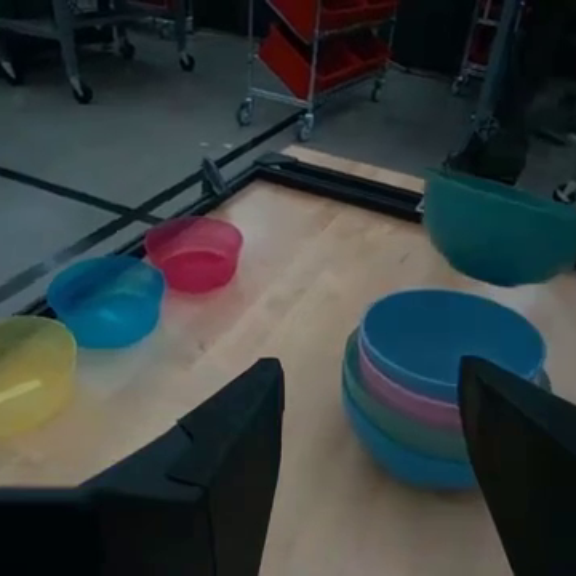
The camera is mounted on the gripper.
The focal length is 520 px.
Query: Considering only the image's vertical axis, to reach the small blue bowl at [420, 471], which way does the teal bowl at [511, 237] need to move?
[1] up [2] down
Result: 2
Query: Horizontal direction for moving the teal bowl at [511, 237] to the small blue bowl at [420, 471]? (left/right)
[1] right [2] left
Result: 2
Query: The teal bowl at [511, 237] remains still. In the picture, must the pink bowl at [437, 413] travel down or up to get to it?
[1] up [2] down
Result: 1
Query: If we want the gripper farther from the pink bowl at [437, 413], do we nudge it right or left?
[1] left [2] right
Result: 1
